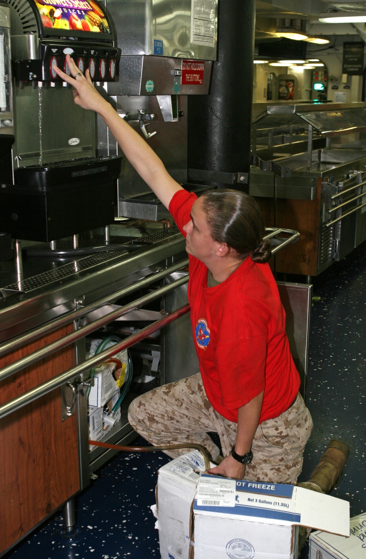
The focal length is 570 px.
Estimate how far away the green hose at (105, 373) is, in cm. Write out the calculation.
Opposite edges: (100, 339), (99, 407)
Actual size ≈ 27.2 cm
Apparent size = √((100 - 99)² + (407 - 339)²) = 68 px
Distance from the camera = focal length × actual size / apparent size = 570 × 27.2 / 68 = 228.0 cm
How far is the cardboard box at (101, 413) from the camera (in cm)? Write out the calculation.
Opposite edges: (119, 389), (89, 439)
Actual size ≈ 20.9 cm
Apparent size = √((119 - 89)² + (439 - 389)²) = 58 px
Distance from the camera = focal length × actual size / apparent size = 570 × 20.9 / 58 = 205.4 cm
